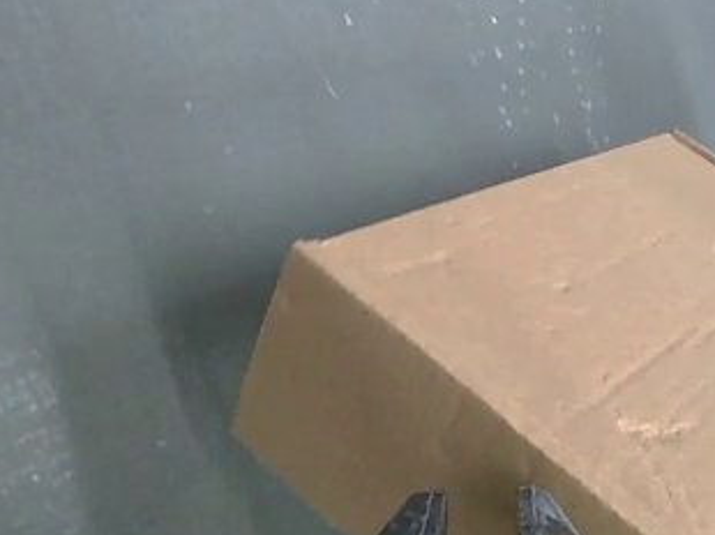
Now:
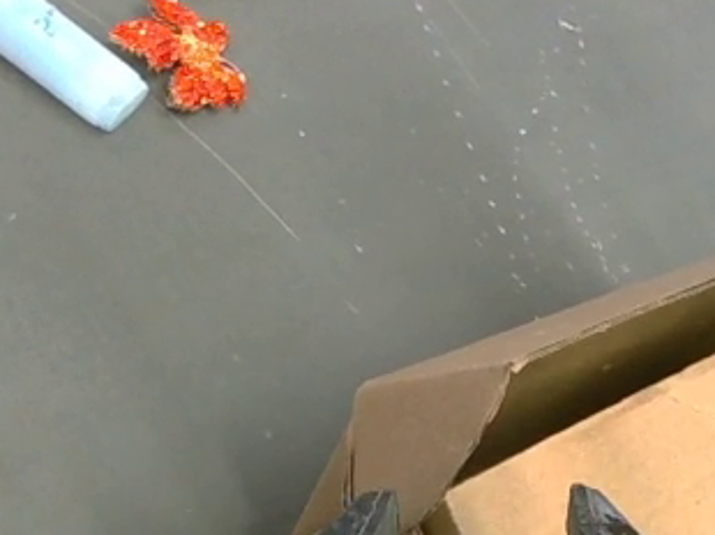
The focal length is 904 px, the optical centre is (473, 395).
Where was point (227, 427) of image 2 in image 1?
[163, 187]
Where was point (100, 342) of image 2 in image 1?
[19, 30]
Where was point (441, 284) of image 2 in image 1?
[428, 94]
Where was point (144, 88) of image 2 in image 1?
out of view
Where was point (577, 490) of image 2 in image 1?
moved
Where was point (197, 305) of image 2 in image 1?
[150, 24]
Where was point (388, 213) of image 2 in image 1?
out of view
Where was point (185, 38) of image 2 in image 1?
out of view
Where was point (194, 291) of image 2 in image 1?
[150, 5]
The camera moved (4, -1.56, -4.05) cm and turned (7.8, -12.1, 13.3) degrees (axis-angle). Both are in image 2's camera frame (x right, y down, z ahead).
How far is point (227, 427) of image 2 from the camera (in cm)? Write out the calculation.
In image 1: (163, 187)
Lens distortion: small
With the camera's turn undone = (163, 187) rotated by (-7.8, 12.1, -13.3) degrees = (344, 370)
Shift in x = 344 - 227 = 117 px
Pixels from centre = 344 - 473 = -129 px
Depth = (focal length * move right - pixels from centre * move ahead) / shift = (904 * 4 - (-129) * (-4.05)) / 117 = (3616 - 522.45) / 117 = 3093.55 / 117 = 26.4 cm
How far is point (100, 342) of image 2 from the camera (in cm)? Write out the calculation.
In image 1: (19, 30)
Lens distortion: small
With the camera's turn undone = (19, 30) rotated by (-7.8, 12.1, -13.3) degrees = (200, 268)
Shift in x = 200 - 100 = 100 px
Pixels from centre = 200 - 473 = -273 px
Depth = (focal length * move right - pixels from centre * move ahead) / shift = (904 * 4 - (-273) * (-4.05)) / 100 = (3616 - 1105.65) / 100 = 2510.35 / 100 = 25.1 cm
